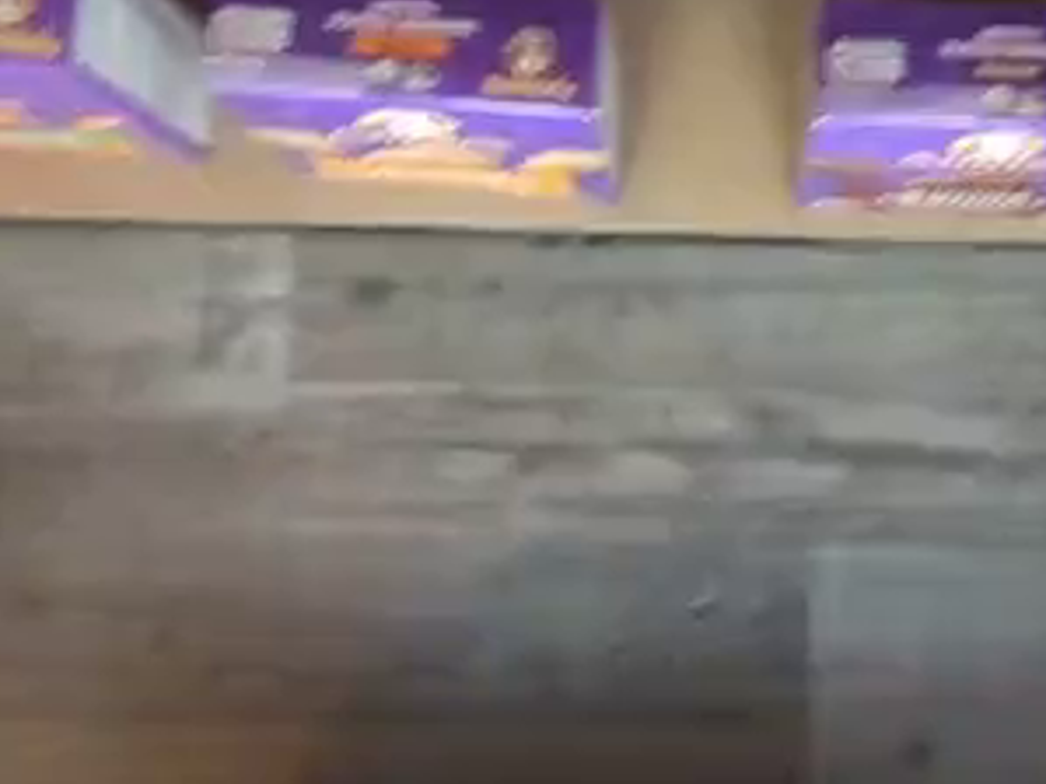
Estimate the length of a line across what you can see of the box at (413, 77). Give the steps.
Actual size ≈ 13.9 cm
Endpoints: (210, 57), (610, 97)
Apparent size = √((610 − 210)² + (97 − 57)²) = 402 px
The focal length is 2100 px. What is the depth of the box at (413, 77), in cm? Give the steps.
Distance from the camera = focal length × actual size / apparent size = 2100 × 13.9 / 402 = 72.6 cm
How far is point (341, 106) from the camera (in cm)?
74.7
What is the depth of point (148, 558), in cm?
98.7
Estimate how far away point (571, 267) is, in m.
1.007
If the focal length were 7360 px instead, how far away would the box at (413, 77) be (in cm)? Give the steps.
Distance from the camera = focal length × actual size / apparent size = 7360 × 13.9 / 402 = 254.5 cm
